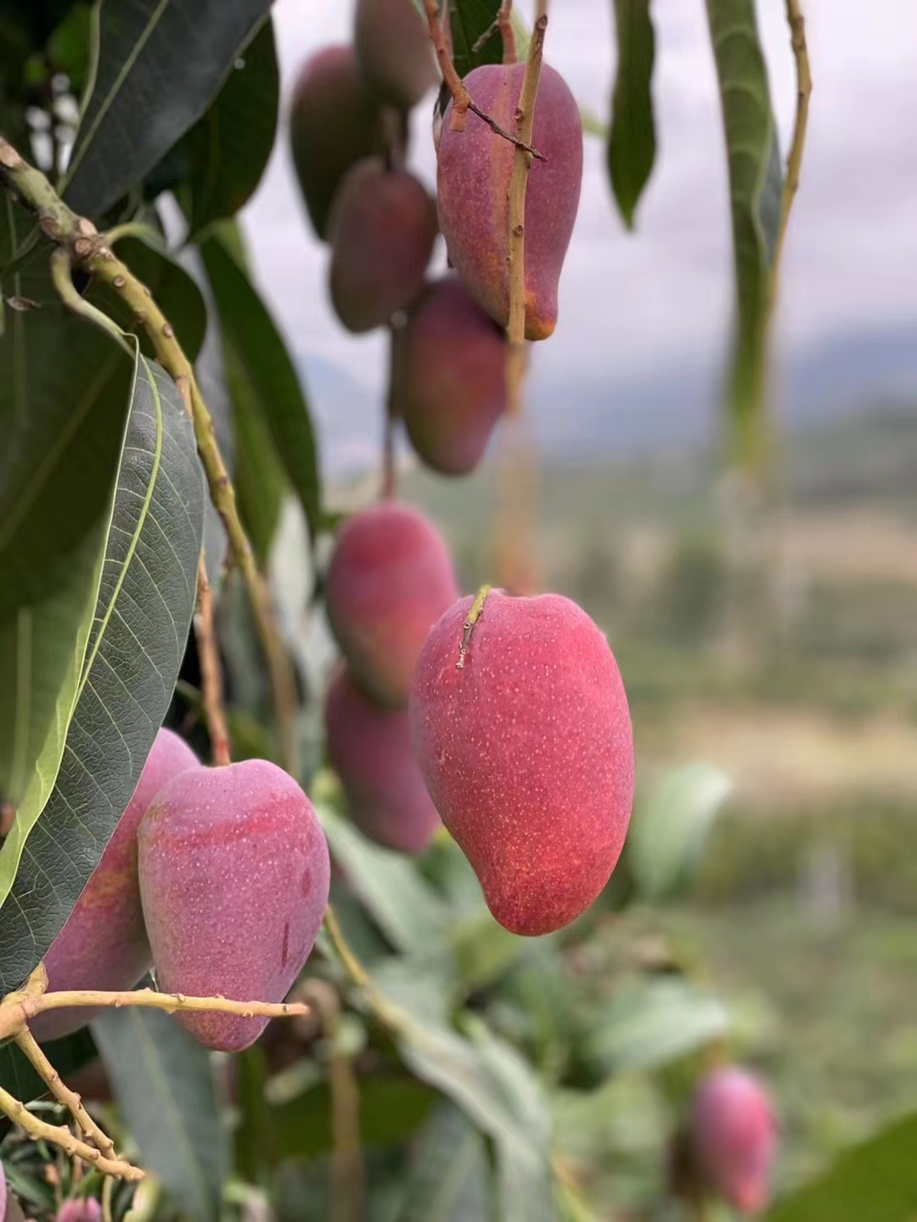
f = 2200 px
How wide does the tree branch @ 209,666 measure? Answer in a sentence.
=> My estimate is 0.6 cm.
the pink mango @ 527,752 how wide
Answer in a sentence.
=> It measures about 7.1 cm.
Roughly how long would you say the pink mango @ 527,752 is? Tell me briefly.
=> Around 11.4 cm long.
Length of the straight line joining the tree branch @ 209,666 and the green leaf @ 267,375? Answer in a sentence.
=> It comes to 29.2 cm.
